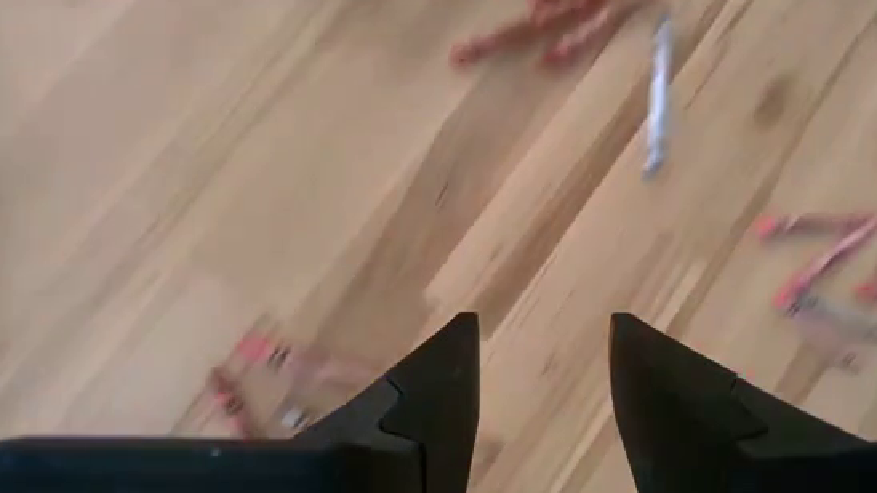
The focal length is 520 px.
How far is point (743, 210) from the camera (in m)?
0.323
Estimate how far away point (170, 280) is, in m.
0.230
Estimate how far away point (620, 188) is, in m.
0.296
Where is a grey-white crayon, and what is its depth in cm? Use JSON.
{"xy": [656, 122], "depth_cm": 29.8}
